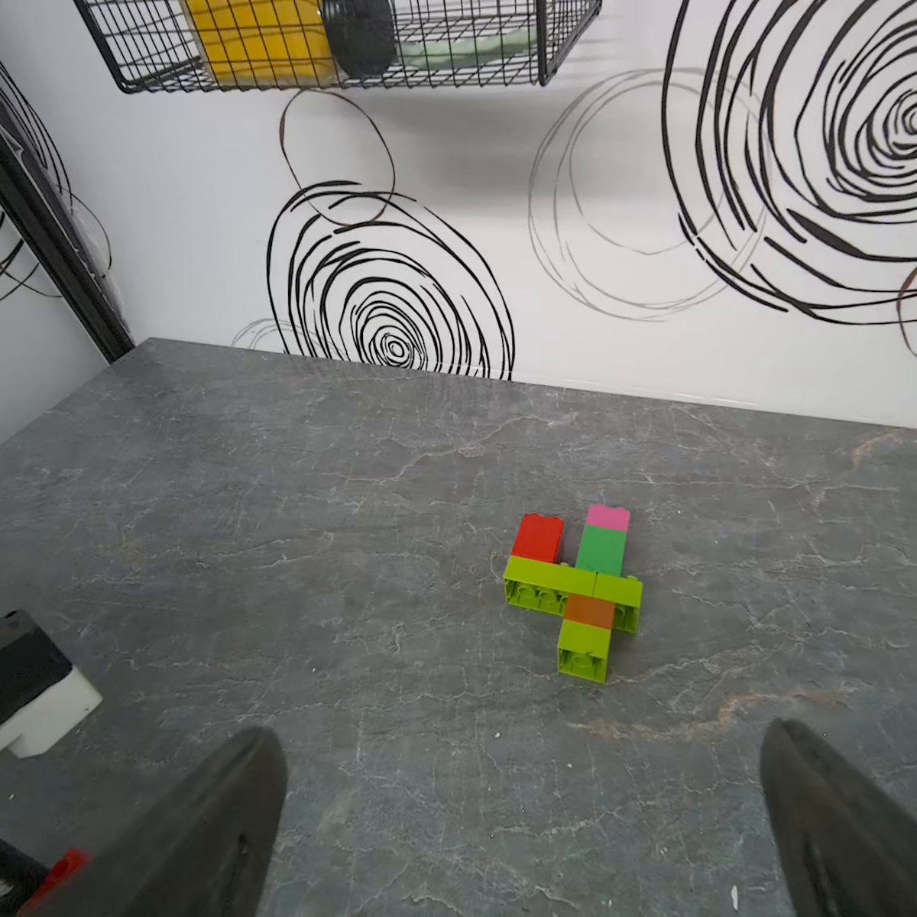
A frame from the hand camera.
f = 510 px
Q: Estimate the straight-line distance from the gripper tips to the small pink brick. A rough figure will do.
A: The gap is 305 mm.
